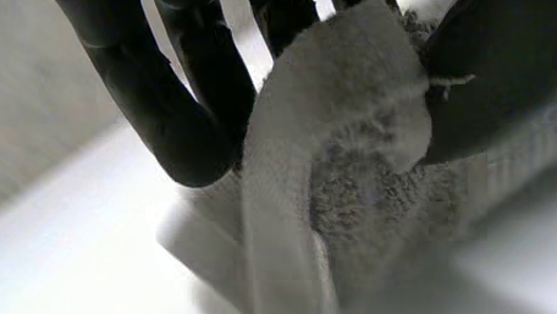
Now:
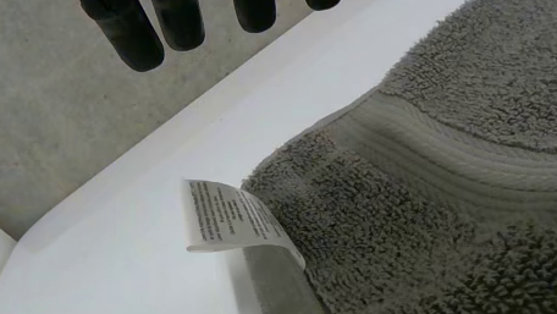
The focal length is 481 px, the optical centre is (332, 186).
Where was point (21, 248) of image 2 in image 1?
out of view
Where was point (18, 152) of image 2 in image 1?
out of view
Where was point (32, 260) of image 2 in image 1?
out of view
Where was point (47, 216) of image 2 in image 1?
out of view
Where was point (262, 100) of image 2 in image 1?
[122, 195]
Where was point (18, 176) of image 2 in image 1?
out of view
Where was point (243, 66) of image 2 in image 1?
[114, 146]
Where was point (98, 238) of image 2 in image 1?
out of view
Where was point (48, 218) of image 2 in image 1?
out of view
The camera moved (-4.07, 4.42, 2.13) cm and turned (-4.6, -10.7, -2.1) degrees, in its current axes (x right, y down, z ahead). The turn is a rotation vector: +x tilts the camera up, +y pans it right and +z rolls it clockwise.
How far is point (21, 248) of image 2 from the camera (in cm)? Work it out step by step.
In image 1: out of view, so can't triangulate
Depth ≈ 54.1 cm
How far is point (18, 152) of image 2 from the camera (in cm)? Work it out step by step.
In image 1: out of view, so can't triangulate
Depth ≈ 57.1 cm
